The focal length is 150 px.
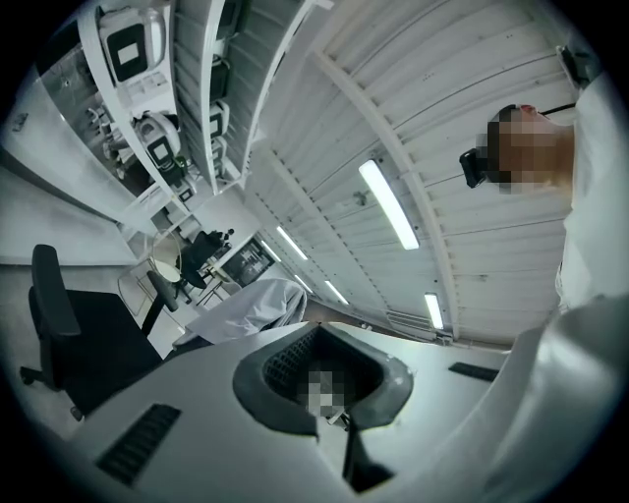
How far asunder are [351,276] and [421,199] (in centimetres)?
288.8

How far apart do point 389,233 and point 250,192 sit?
4.17m

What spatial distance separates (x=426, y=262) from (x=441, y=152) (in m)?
1.70

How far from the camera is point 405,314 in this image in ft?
11.31

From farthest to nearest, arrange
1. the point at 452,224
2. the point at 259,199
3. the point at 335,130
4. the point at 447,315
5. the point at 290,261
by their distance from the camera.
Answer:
the point at 290,261 > the point at 259,199 > the point at 447,315 > the point at 335,130 > the point at 452,224

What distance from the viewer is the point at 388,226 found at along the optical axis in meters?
2.22

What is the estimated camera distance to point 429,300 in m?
2.08

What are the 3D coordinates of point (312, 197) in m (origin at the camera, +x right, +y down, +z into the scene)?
(-0.084, -1.075, 2.929)

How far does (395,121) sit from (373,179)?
0.69 meters

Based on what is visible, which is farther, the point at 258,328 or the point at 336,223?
the point at 336,223

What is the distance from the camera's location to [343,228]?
297.9cm

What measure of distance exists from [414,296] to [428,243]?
1.55 metres

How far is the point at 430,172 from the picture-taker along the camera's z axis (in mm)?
1287

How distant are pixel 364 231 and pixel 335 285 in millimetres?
2945

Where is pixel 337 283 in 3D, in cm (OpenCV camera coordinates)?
(72.9, 112.3, 494.0)

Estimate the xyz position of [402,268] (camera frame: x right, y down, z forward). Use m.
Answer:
(1.656, 0.351, 2.607)

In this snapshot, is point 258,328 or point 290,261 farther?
point 290,261

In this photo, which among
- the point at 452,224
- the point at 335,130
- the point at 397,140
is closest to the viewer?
the point at 397,140

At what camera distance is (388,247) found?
8.248ft

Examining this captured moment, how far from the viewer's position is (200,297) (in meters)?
2.56

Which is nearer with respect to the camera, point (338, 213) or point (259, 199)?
point (338, 213)

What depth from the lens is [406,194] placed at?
5.463ft

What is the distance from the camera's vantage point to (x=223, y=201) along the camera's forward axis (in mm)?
4549
